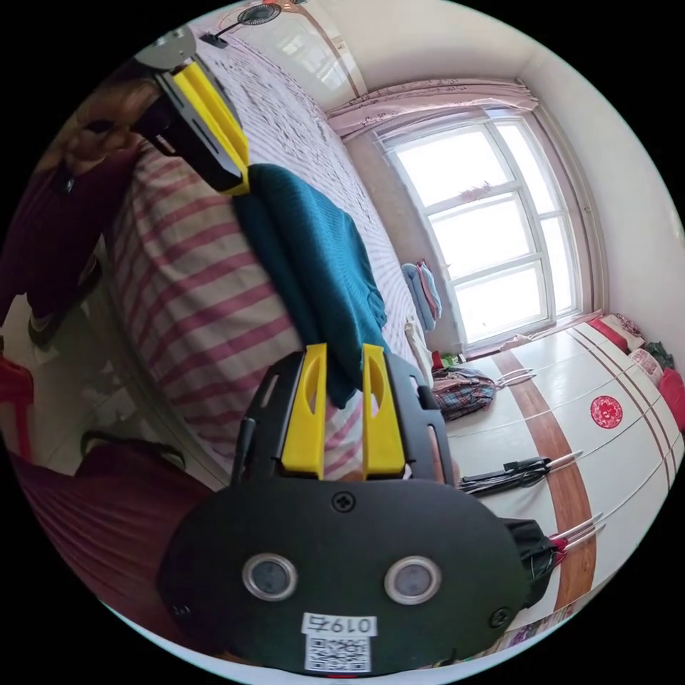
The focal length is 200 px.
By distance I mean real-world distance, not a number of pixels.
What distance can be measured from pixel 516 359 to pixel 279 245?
2.740 m

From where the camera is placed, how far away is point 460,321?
244.4 cm

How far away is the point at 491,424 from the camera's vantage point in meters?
1.423

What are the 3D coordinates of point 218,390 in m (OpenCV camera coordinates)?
(-0.152, 0.051, 0.210)

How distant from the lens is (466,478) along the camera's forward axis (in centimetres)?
113.2

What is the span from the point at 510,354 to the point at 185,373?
9.564 ft

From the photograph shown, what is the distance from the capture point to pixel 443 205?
2.009 meters

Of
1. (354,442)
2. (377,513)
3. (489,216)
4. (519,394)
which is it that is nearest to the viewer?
(377,513)

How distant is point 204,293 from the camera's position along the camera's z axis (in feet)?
0.559

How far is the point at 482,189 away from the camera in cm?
172.7

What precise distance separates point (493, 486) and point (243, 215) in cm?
180.5

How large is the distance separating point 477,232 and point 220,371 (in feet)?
10.185

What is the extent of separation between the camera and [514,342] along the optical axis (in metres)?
2.138

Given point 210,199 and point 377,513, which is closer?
point 377,513

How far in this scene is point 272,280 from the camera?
0.201 m

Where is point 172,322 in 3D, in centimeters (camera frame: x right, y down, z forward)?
(-19.2, -2.9, 17.2)

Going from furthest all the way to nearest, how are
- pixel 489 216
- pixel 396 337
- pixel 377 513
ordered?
pixel 489 216 > pixel 396 337 > pixel 377 513

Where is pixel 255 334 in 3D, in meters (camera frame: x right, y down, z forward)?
(-0.095, -0.015, 0.200)

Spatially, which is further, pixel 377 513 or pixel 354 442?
pixel 354 442

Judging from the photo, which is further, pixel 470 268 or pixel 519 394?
pixel 470 268

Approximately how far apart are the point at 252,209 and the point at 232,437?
0.301 m

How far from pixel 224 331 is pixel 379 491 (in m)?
0.204

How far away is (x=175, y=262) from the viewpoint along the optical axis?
0.152 metres
